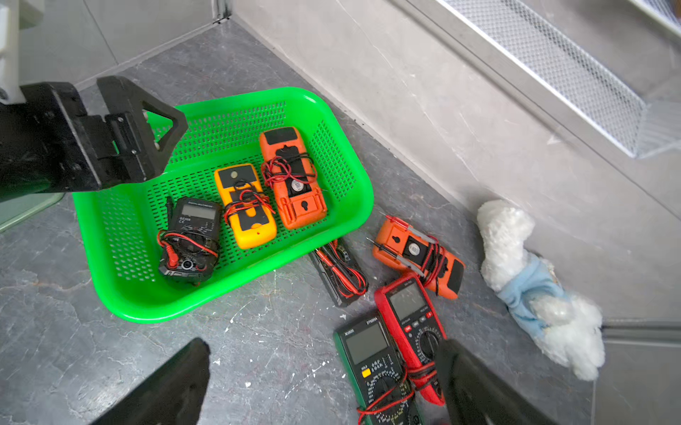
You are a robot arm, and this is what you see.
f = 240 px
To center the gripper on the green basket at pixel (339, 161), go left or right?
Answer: Right.
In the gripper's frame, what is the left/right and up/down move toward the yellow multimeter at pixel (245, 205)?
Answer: 0.134 m left / 0.072 m down.
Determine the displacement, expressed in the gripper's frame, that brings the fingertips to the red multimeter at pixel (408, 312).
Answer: 0.129 m right / 0.221 m down / 0.217 m forward.
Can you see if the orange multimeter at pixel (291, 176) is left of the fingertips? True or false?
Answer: True.
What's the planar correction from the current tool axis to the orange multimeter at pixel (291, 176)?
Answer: 0.065 m left / 0.041 m down.
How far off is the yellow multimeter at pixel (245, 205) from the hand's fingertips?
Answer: 0.318 m.
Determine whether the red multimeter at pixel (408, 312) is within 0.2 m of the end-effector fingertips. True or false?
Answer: False.
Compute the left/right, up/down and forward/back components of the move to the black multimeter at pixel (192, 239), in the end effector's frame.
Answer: 0.193 m left / 0.093 m down / 0.220 m forward.
